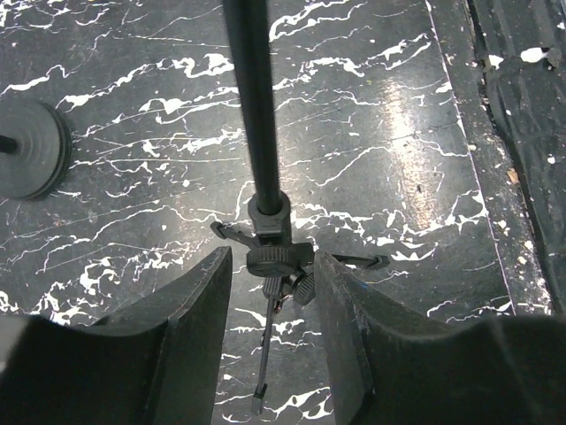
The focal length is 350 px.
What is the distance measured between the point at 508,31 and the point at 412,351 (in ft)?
1.17

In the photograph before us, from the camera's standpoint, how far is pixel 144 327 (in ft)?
0.21

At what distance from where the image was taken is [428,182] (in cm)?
30.1

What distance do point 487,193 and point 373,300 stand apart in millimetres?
265

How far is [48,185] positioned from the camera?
1.175ft

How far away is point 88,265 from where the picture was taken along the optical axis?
1.171 ft

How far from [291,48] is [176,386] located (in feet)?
1.07

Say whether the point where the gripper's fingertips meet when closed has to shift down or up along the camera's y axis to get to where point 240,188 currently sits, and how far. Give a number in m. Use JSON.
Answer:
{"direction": "up", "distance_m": 0.044}

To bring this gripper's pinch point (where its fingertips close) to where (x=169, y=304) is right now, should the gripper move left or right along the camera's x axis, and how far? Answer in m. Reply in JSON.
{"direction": "left", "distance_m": 0.025}

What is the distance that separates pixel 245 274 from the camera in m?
0.33

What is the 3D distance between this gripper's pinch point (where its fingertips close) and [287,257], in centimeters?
3.3

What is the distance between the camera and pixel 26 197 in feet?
1.19

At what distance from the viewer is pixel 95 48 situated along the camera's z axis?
36.5 cm

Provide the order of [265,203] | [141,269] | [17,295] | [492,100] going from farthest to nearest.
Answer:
[17,295], [141,269], [492,100], [265,203]

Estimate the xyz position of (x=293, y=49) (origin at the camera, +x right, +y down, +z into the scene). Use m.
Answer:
(0.016, -0.157, 0.327)

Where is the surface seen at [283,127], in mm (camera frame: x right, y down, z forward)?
(7, -83, 326)

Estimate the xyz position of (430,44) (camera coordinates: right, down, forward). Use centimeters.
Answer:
(13.7, -15.2, 30.5)

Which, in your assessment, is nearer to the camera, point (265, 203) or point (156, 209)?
point (265, 203)

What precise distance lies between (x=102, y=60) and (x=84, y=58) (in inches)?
0.86

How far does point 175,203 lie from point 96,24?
0.703 ft

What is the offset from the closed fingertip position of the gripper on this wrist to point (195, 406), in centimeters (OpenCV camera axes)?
(-1.7, 2.8, -6.7)

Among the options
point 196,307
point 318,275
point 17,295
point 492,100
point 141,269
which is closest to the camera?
point 196,307

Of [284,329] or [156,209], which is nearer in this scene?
[284,329]

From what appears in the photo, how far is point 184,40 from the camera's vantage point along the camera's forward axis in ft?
1.14

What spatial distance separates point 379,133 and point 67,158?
0.32 m

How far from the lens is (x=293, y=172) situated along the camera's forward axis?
1.058 feet

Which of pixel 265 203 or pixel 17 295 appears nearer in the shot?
pixel 265 203
